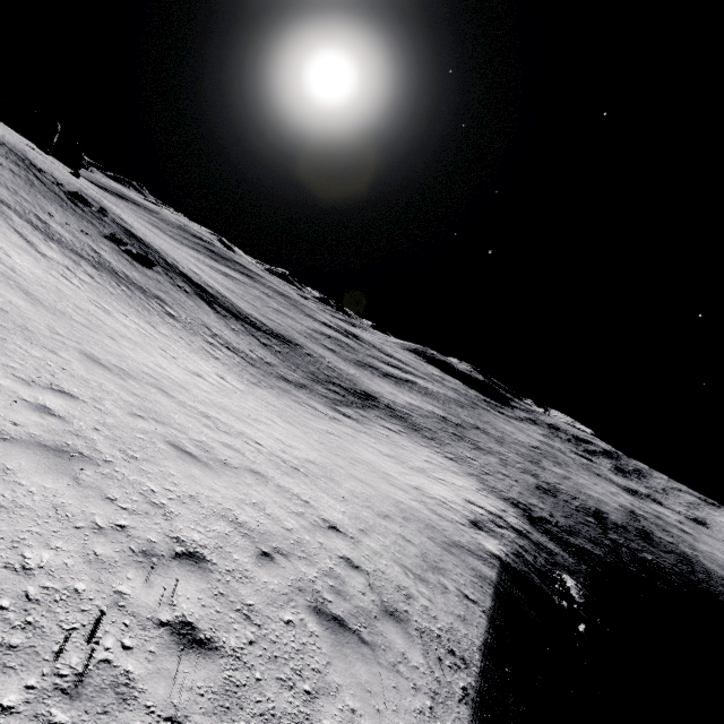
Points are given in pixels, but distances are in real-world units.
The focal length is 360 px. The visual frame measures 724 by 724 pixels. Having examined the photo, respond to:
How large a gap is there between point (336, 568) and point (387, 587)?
1413mm

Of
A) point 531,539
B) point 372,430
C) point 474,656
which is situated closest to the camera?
point 474,656

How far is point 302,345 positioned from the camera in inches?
2036

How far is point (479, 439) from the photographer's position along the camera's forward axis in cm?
5588

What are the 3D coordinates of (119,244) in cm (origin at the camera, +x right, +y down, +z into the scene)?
(-2202, -1062, 3284)

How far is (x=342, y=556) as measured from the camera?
7.21m

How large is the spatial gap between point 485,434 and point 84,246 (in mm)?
58295

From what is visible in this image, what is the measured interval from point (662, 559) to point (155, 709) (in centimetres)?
5709

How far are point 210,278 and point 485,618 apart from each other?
5555cm

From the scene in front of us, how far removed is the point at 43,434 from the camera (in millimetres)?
4859

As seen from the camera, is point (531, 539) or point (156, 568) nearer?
point (156, 568)

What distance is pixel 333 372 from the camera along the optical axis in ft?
153

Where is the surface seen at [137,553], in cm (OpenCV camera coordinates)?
(-245, 209, 395)

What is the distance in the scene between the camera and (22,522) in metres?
3.43

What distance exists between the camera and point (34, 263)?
15.4 metres

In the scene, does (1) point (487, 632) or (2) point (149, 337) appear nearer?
(1) point (487, 632)

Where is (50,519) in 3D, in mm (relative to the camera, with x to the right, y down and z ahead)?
(-3139, 1590, 3646)

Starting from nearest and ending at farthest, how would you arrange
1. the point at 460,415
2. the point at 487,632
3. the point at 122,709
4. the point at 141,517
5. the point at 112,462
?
the point at 122,709, the point at 141,517, the point at 112,462, the point at 487,632, the point at 460,415

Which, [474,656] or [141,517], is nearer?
[141,517]

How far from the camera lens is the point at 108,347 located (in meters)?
11.1

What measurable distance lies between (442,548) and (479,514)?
36.8 feet

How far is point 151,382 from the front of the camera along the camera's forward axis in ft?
34.0

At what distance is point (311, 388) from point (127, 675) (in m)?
32.4
